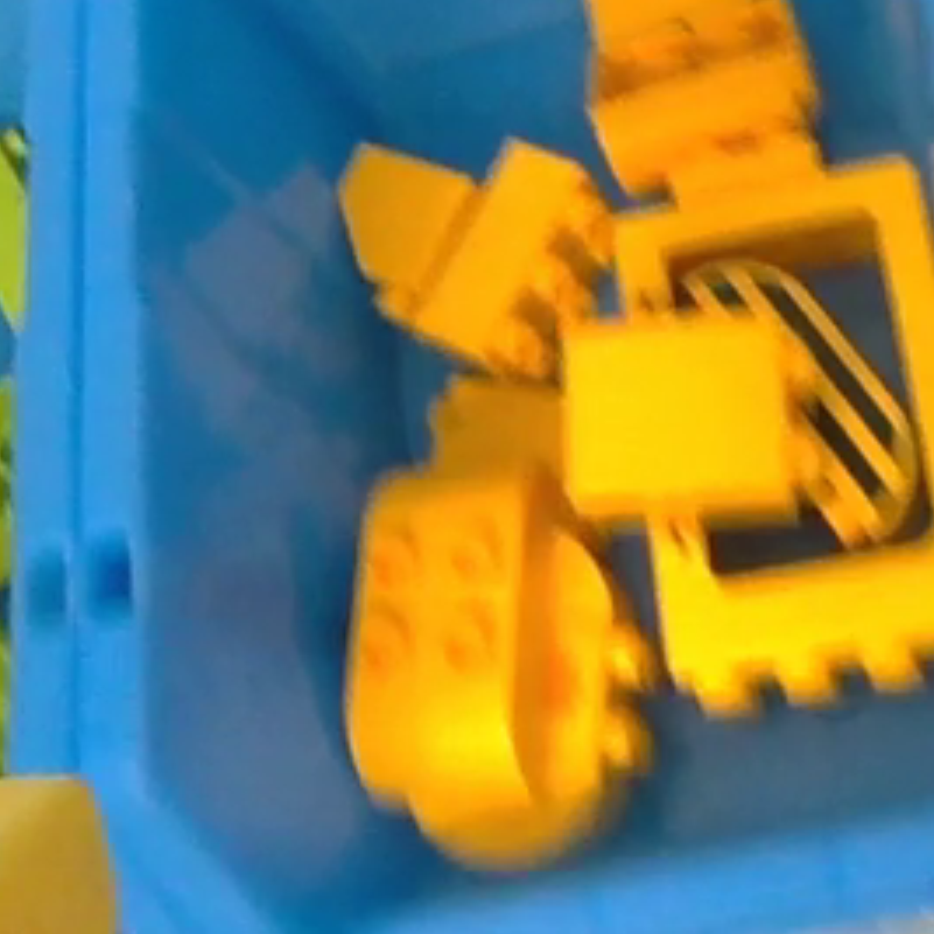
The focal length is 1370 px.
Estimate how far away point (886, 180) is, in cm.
27.9
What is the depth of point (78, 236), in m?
0.23
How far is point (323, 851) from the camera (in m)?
0.23
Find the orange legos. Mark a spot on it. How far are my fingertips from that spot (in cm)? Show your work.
Where the fingertips would meet: pixel (660, 830), depth: about 9.3 cm
Orange legos: pixel (673, 411), depth: about 23.8 cm
Forward = object depth - fingertip depth = 23.8 - 9.3 = 14.5 cm
Right of the fingertips: about 0.4 cm
Down from the fingertips: about -1.8 cm
Total distance = sqrt(forward^2 + right^2 + down^2) = sqrt(14.5^2 + 0.4^2 + (-1.8)^2) = 14.6 cm
